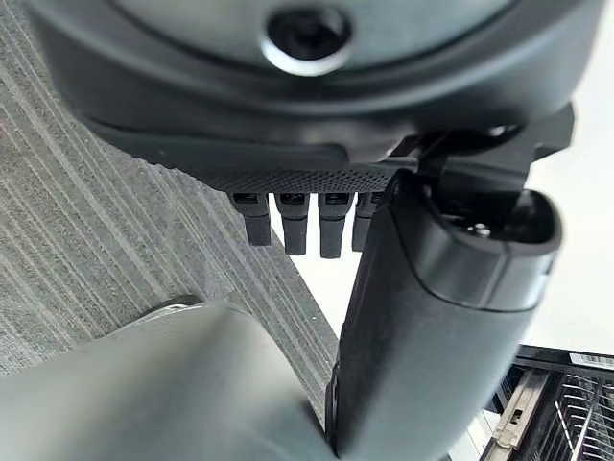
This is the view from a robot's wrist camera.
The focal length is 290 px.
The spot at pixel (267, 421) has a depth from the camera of 6.8 cm.
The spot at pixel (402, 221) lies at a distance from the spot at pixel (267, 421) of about 5.5 cm.
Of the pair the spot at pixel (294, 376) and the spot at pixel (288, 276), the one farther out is the spot at pixel (288, 276).
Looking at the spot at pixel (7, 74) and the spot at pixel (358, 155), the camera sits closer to the spot at pixel (358, 155).
